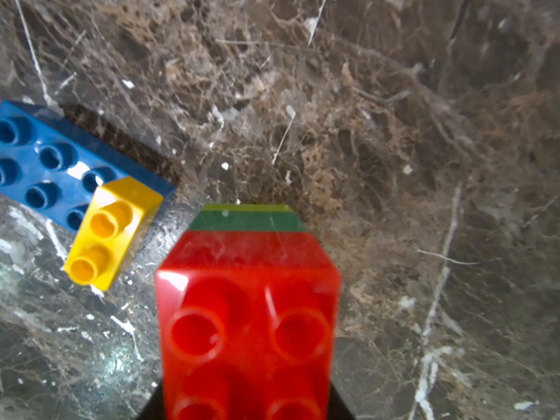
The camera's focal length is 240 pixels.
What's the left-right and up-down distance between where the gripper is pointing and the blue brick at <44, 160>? Left by 7 centimeters, then up by 6 centimeters.
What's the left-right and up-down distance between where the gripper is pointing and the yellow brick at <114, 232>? Left by 4 centimeters, then up by 5 centimeters.
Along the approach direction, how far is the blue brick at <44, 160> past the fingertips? About 2 centimeters.
